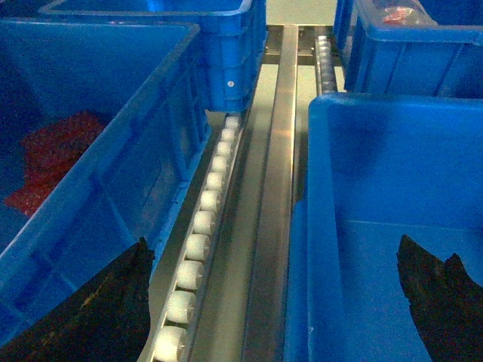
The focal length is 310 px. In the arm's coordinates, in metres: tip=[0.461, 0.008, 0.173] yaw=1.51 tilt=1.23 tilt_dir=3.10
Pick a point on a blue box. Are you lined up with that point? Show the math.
Blue box: at (97, 150)
Where the gripper would land, going straight down: (275, 303)
Error right in the image ≈ -0.118 m
Error up in the image ≈ 0.113 m
Image right, in the arm's axes = (cos(yaw), sin(yaw)) = (cos(1.51), sin(1.51)) = (0.061, 0.998)
Image up, in the arm's axes = (-sin(yaw), cos(yaw)) = (-0.998, 0.061)
Move = error right · image right + error up · image up = -0.118 · (0.061, 0.998) + 0.113 · (-0.998, 0.061) = (-0.120, -0.111) m
Goal = tip + move = (0.461, 0.008) + (-0.120, -0.111) = (0.341, -0.103) m
Length of the move = √((-0.120)² + (-0.111)²) = 0.163 m
Lined up (within 0.02 m)? 0.163 ≥ 0.02, so no
